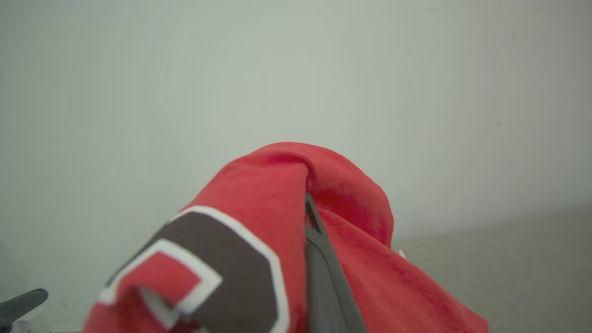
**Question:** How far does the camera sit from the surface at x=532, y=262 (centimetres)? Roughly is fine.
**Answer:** around 33 cm

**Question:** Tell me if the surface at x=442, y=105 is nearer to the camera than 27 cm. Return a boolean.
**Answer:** false

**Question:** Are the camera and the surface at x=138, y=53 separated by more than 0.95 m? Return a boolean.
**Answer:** false

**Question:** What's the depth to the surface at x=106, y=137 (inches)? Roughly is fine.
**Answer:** around 24 in

